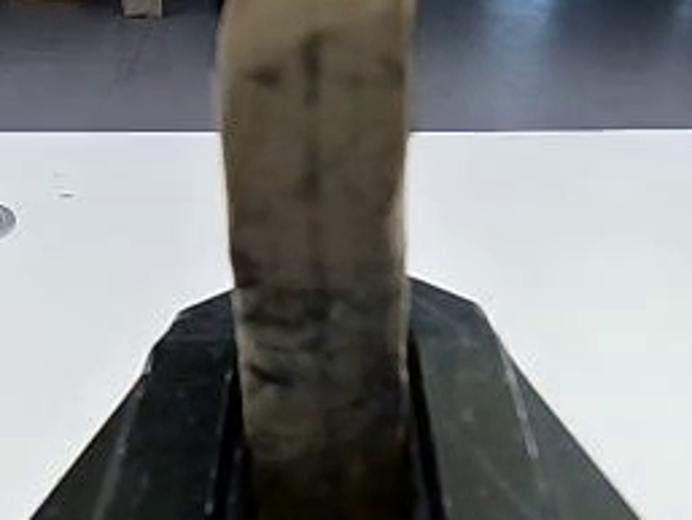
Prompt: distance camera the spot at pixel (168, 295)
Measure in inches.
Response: 11.9 in

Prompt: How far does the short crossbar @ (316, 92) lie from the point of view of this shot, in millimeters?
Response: 57 mm

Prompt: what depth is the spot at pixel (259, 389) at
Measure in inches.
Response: 2.5 in

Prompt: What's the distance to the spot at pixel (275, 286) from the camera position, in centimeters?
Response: 6.0 cm

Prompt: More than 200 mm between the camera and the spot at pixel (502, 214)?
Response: yes

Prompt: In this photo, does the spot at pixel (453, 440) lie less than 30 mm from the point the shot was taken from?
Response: no

